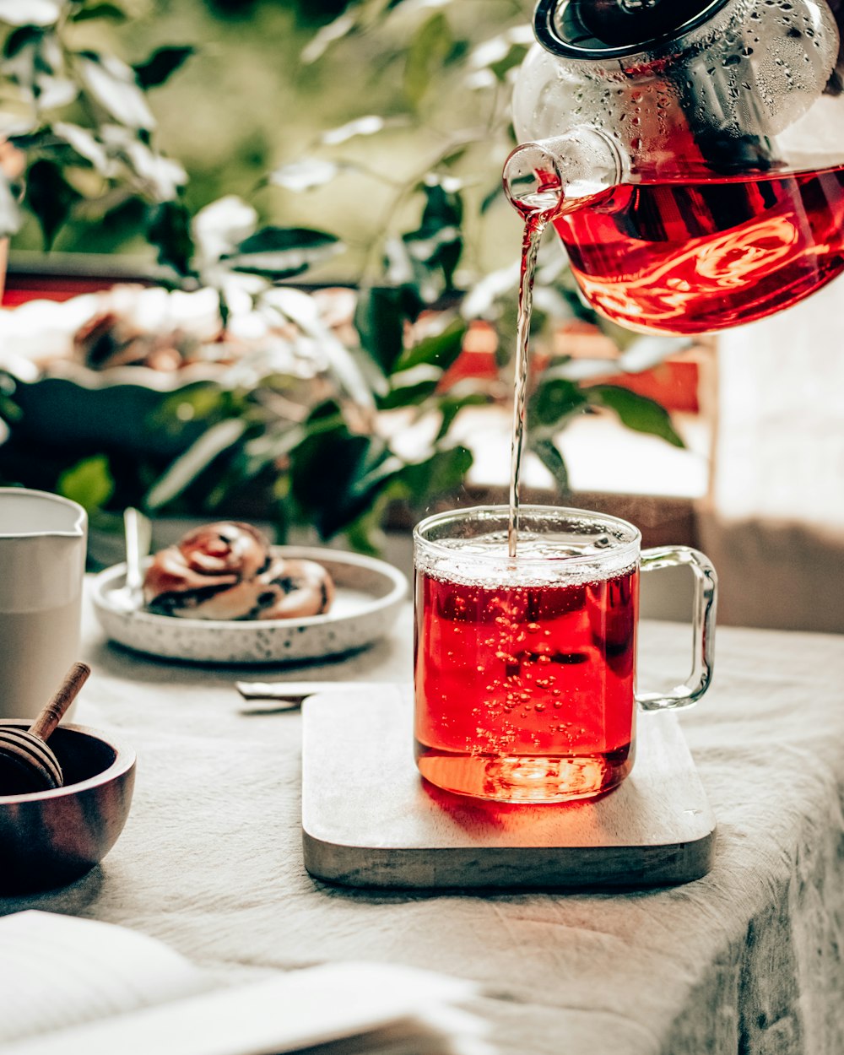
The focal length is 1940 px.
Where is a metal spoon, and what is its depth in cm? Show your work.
Position in the image: (290, 693)
Edge pixels: (244, 699), (382, 683)
Apparent span = √((382 - 244)² + (699 - 683)²) = 139 px
Real span ≈ 6.4 cm
Distance = focal length · real span / apparent span = 1940 · 6.4 / 139 = 89.3 cm
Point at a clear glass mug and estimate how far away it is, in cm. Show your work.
Position in the image: (538, 651)
Edge pixels: (492, 798), (581, 510)
Apparent span = √((581 - 492)² + (798 - 510)²) = 301 px
Real span ≈ 11.5 cm
Distance = focal length · real span / apparent span = 1940 · 11.5 / 301 = 74.1 cm
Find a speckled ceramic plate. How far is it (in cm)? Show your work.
Position in the image: (266, 636)
Edge pixels: (108, 634), (405, 598)
Apparent span = √((405 - 108)² + (634 - 598)²) = 299 px
Real span ≈ 14.7 cm
Distance = focal length · real span / apparent span = 1940 · 14.7 / 299 = 95.4 cm
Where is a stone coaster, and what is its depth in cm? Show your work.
Position in the image: (482, 834)
Edge pixels: (302, 792), (713, 836)
Apparent span = √((713 - 302)² + (836 - 792)²) = 413 px
Real span ≈ 15.5 cm
Distance = focal length · real span / apparent span = 1940 · 15.5 / 413 = 72.8 cm
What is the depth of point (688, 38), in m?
0.73
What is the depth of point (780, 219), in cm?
74.7
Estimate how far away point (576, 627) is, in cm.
73.1
